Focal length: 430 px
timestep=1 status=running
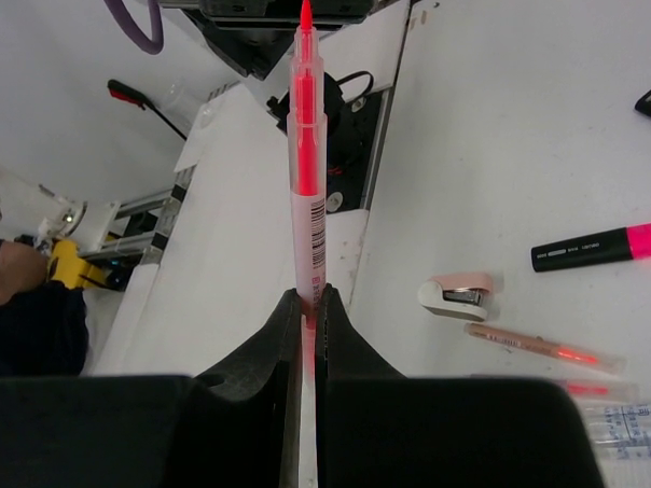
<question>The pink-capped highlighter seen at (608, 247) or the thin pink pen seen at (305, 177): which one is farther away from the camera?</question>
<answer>the pink-capped highlighter</answer>
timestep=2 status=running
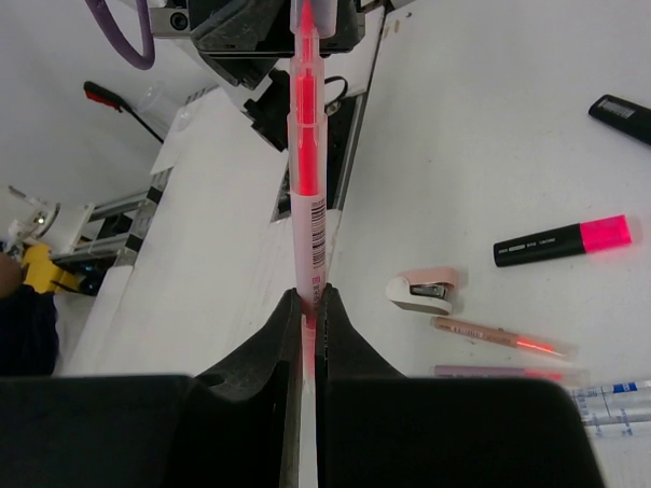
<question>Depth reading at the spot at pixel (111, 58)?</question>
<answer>1076 millimetres</answer>
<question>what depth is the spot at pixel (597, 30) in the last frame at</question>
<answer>439 millimetres</answer>
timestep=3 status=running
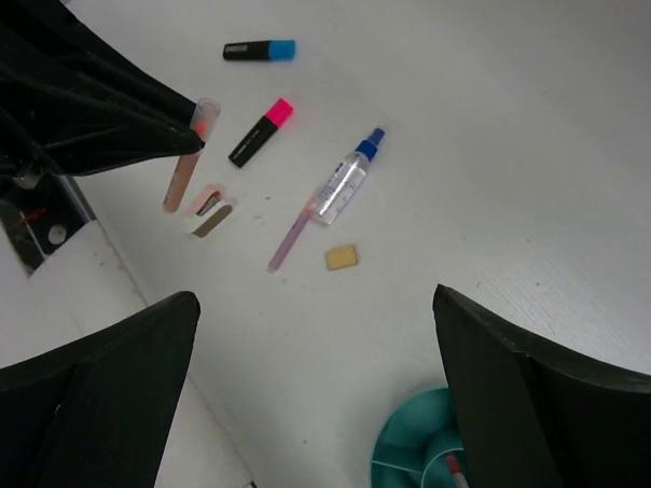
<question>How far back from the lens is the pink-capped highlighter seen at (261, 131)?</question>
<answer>547 millimetres</answer>
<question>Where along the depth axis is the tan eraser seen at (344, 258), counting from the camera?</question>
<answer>486 millimetres</answer>
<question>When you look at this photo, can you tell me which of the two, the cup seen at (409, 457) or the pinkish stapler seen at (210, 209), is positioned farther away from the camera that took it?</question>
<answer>the pinkish stapler</answer>
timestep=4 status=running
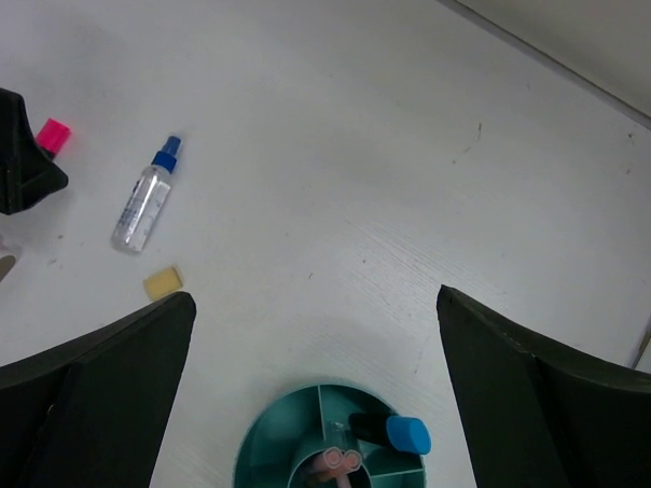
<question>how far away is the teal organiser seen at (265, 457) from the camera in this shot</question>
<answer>391 millimetres</answer>
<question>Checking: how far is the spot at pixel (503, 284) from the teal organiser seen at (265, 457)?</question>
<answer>295 millimetres</answer>
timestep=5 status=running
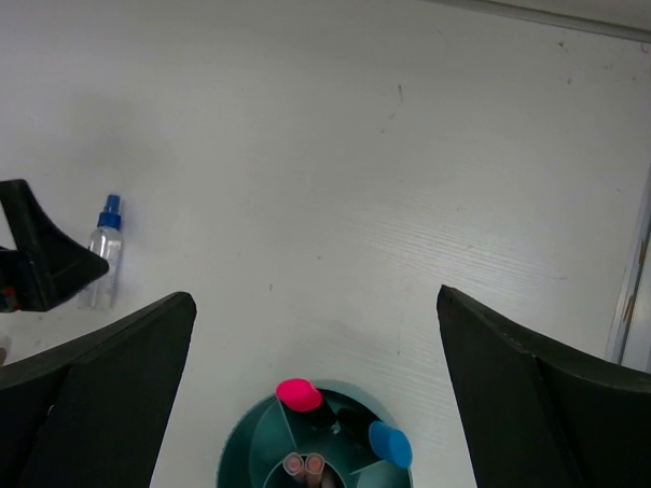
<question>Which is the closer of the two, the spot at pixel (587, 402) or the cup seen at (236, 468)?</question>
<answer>the spot at pixel (587, 402)</answer>
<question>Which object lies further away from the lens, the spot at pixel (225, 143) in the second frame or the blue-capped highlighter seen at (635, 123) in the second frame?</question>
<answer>the spot at pixel (225, 143) in the second frame</answer>
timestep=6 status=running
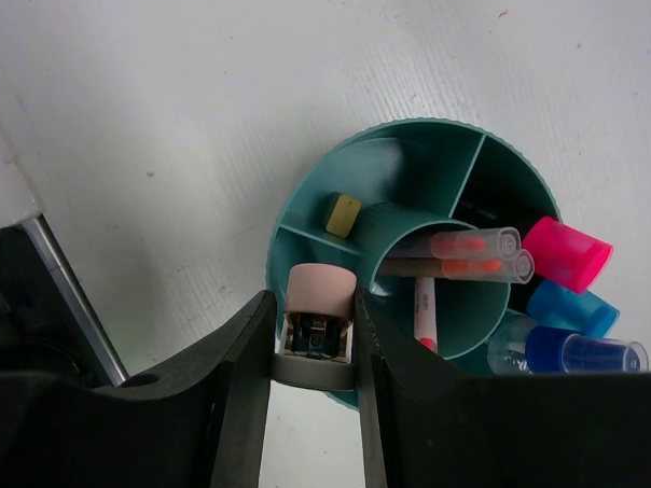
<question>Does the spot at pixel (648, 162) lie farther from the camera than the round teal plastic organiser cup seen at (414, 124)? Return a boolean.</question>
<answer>true</answer>
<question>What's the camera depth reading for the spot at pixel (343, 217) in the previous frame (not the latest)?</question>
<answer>450 millimetres</answer>
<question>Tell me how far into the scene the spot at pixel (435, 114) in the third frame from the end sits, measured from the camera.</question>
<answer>490 millimetres</answer>
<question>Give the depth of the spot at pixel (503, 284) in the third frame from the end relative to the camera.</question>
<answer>450 millimetres</answer>
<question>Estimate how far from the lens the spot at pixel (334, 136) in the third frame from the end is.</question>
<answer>482 millimetres</answer>
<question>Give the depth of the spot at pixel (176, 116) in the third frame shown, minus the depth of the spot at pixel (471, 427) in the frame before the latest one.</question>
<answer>123 millimetres</answer>
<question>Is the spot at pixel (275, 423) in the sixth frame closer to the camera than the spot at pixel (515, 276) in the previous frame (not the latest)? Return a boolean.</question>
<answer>true</answer>
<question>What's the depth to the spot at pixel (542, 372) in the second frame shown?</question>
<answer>330 millimetres</answer>
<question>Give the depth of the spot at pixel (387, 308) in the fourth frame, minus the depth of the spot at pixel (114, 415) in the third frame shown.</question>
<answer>351 millimetres</answer>
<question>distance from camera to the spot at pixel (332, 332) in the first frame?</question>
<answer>102 millimetres</answer>
